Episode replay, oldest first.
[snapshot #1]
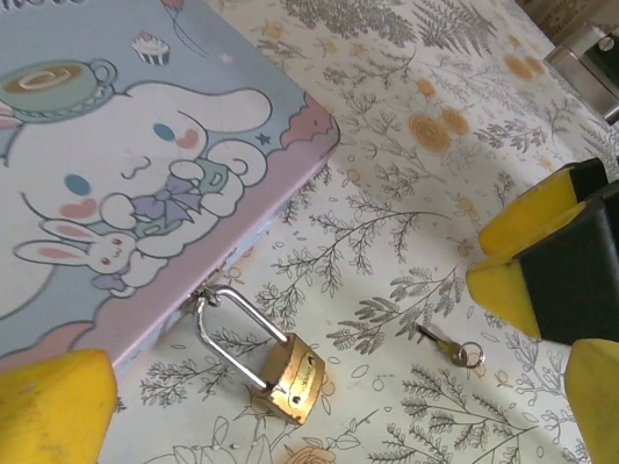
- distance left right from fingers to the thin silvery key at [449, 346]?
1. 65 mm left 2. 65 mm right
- 2.
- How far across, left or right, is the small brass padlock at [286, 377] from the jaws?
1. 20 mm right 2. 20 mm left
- 2.
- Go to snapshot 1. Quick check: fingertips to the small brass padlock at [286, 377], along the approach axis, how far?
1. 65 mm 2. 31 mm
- 1.
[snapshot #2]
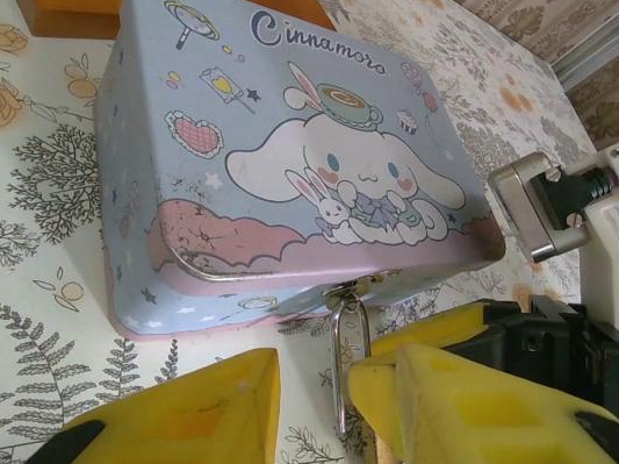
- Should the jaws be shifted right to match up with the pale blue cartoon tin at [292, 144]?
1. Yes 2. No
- 2.
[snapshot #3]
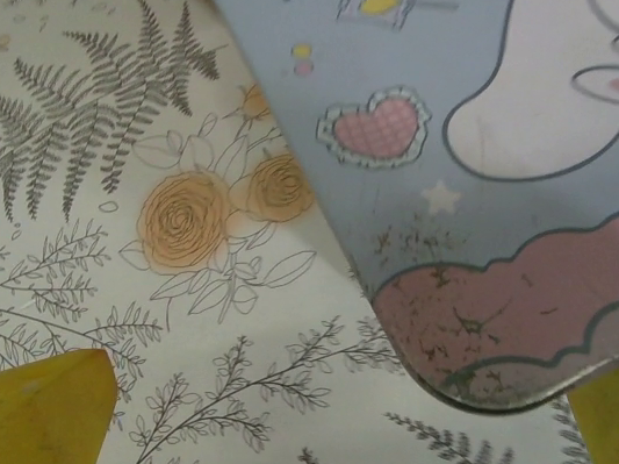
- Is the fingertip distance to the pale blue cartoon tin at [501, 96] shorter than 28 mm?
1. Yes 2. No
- 2.
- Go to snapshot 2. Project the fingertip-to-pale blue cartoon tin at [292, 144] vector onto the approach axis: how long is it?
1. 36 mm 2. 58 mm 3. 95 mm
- 3.
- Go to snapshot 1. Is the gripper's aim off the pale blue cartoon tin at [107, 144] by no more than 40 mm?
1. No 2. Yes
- 1.
